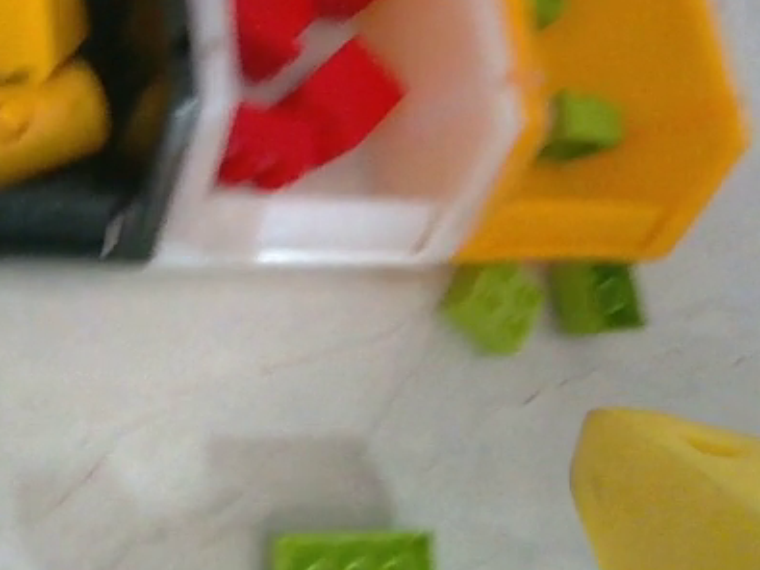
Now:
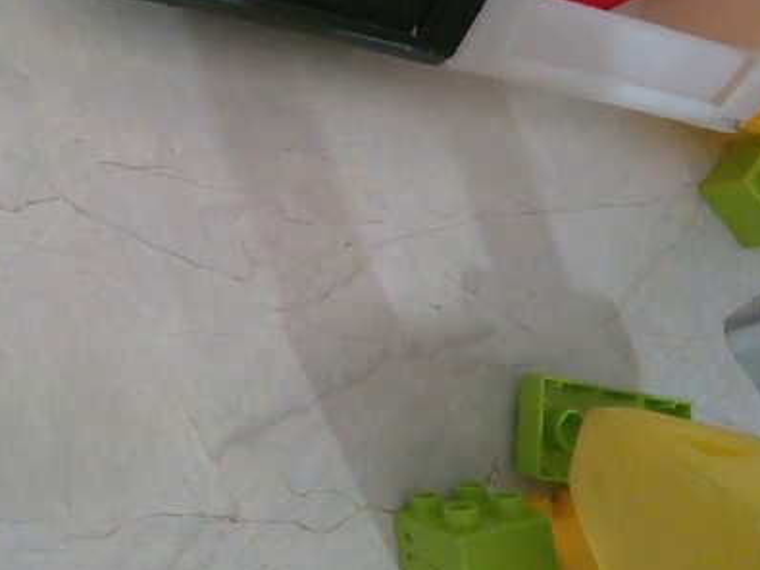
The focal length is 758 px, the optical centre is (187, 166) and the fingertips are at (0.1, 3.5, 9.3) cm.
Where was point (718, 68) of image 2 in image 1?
[409, 223]
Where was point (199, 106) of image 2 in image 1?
out of view
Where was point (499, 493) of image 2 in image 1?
out of view
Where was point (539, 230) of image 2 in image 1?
[279, 386]
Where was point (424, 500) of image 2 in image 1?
out of view
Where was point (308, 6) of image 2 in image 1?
out of view
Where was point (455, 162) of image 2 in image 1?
[190, 337]
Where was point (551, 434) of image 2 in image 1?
out of view
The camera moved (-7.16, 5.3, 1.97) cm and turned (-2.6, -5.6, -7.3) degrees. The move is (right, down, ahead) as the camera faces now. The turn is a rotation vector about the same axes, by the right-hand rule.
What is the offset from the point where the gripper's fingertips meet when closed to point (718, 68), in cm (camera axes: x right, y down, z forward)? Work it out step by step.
In image 1: (409, 223)
Lens distortion: small
Corrected for the turn = (409, 223) rotated by (2.6, 5.6, 7.3) degrees = (484, 223)
Shift in x = 484 - 718 = -234 px
Pixels from centre = 484 - 187 = 297 px
Depth = (focal length · move right - pixels from centre · move ahead) / shift = (758 · (-7.16) - 297 · 1.97) / (-234) = (-5427.28 - 585.09) / (-234) = -6012.37 / (-234) = 25.7 cm
Right of the camera ≈ 18.3 cm
Down from the camera ≈ -3.4 cm
Offset = (right, down, depth) - fingertips = (18.3, -3.4, 25.7) - (0.1, 3.5, 9.3) = (18.2, -6.9, 16.4) cm
Between the fingers? no
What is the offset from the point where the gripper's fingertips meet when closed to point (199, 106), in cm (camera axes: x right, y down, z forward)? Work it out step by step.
In image 1: out of view, so can't triangulate
Depth by eye ≈ 23.6 cm
Right of the camera = (x - centre x) · depth / focal length = (199 - 187) · 23.6 / 758 = 0.4 cm
Down from the camera = (y - centre y) · depth / focal length = (106 - 166) · 23.6 / 758 = -1.9 cm
Offset = (right, down, depth) - fingertips = (0.4, -1.9, 23.6) - (0.1, 3.5, 9.3) = (0.3, -5.4, 14.3) cm
Between the fingers? no
